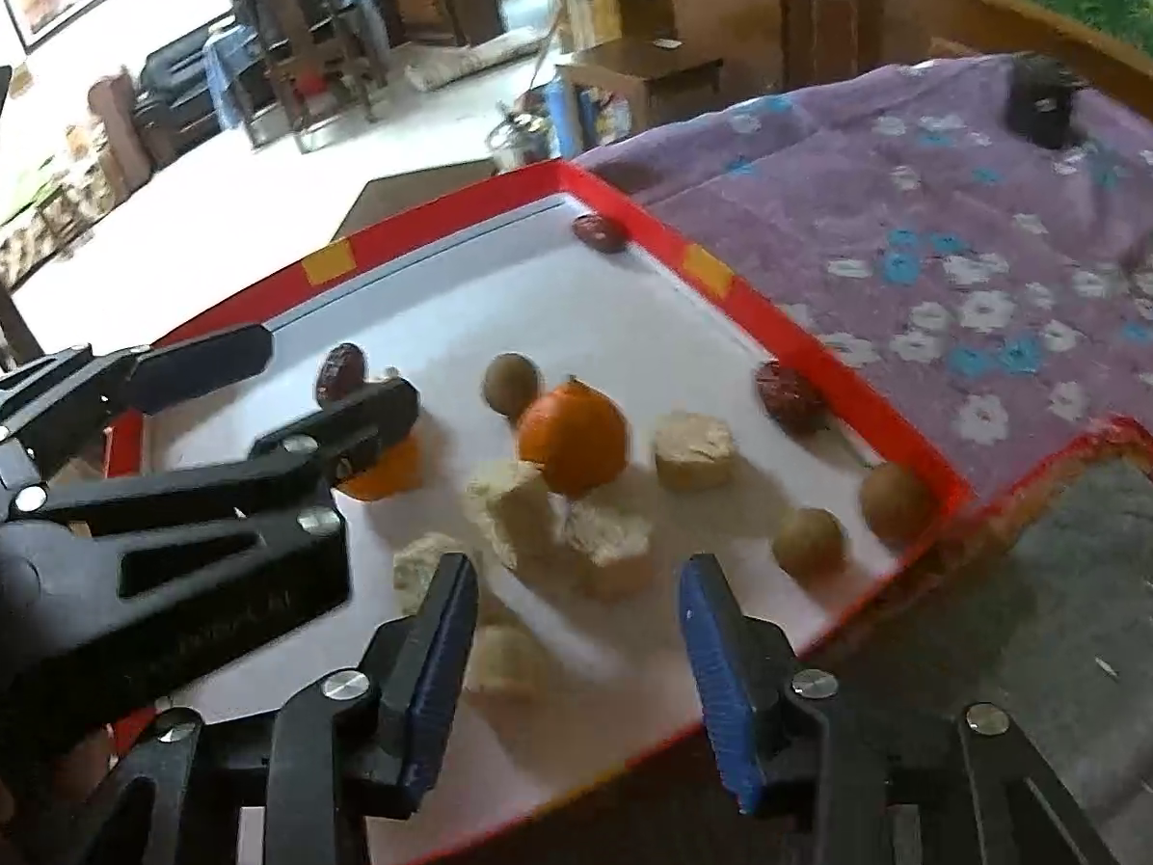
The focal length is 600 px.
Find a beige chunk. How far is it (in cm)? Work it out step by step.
Location: (694, 447)
Edges: (654, 451), (736, 451)
Apparent size = 736 - 654 = 82 px
Physical size: about 2.5 cm
Distance from the camera = focal length * physical size / apparent size = 600 * 2.5 / 82 = 18.3 cm
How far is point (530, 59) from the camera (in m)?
2.756
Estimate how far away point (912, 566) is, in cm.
14.4
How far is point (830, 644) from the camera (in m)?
0.143
